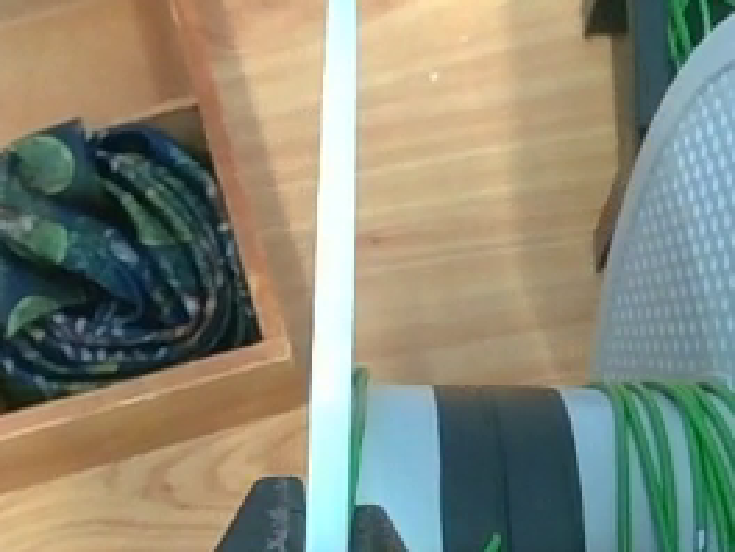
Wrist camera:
which of the surface at (599, 478) and the surface at (32, 335) does the camera see from farther away surface at (32, 335)
What's the z-distance of the surface at (157, 296) from the camera? I need it in inches. Digits only. 13.5
How far is the surface at (650, 224) from where the picture was taken? I need it in inches. Digits only. 8.6
The surface at (391, 372) or the surface at (705, 466): which one is nearer the camera? surface at (705, 466)
Along the viewing direction, how far away is the surface at (708, 263)? I need it in inches. Digits only. 7.5
